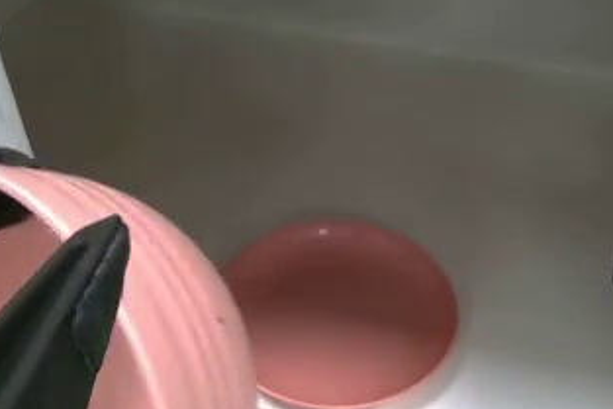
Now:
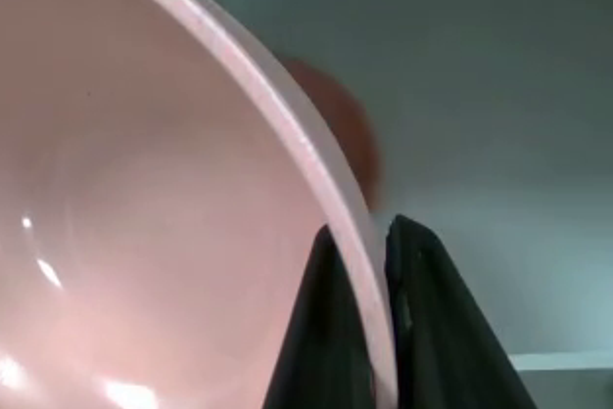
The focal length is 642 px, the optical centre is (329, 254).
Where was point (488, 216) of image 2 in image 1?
[528, 375]
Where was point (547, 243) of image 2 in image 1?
[563, 403]
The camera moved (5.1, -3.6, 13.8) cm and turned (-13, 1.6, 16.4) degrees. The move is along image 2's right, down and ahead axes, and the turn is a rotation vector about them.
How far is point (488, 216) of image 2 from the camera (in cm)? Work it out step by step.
Same point in image 1: (528, 375)
Lens distortion: small
Corrected for the turn = (528, 375) rotated by (13, -1.6, -16.4) degrees = (512, 172)
Shift in y = 172 − 216 = -44 px
Pixels from centre = 172 − 254 = -82 px
Depth = (focal length × move down − pixels from centre × move ahead) / shift = (642 × (-3.6) − (-82) × 13.8) / (-44) = (-2311.2 − (-1131.6)) / (-44) = -1179.6 / (-44) = 26.8 cm
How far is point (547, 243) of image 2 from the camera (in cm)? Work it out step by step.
Same point in image 1: (563, 403)
Lens distortion: small
Corrected for the turn = (563, 403) rotated by (13, -1.6, -16.4) degrees = (551, 189)
Shift in y = 189 − 243 = -54 px
Pixels from centre = 189 − 254 = -65 px
Depth = (focal length × move down − pixels from centre × move ahead) / shift = (642 × (-3.6) − (-65) × 13.8) / (-54) = (-2311.2 − (-897)) / (-54) = -1414.2 / (-54) = 26.2 cm
